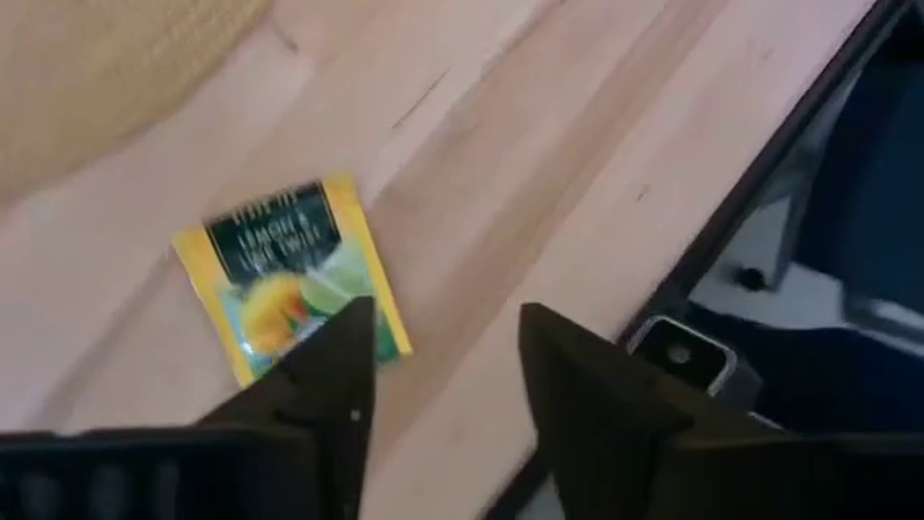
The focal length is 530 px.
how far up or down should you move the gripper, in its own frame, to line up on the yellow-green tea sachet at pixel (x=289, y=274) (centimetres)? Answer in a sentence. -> The up/down move of the end effector in its own frame that lines it up with the yellow-green tea sachet at pixel (x=289, y=274) is 2.7 cm down.
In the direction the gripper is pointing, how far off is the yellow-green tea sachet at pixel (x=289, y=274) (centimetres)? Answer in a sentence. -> The yellow-green tea sachet at pixel (x=289, y=274) lies ahead of the gripper tips, along the gripper axis, by 8.2 cm.
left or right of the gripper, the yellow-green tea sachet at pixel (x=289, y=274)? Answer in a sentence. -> Aligning the TCP with the yellow-green tea sachet at pixel (x=289, y=274) requires a shift to the left.
